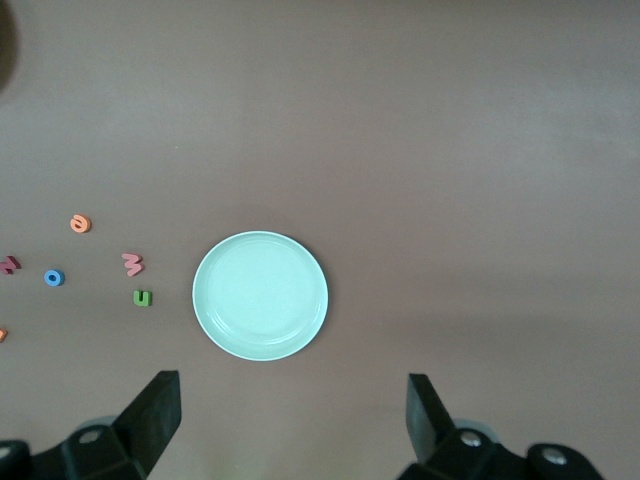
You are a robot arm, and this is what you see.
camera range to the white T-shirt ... Can't see any white T-shirt
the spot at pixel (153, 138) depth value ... 55.4 cm
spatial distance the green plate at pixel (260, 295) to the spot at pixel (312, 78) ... 32.3 cm
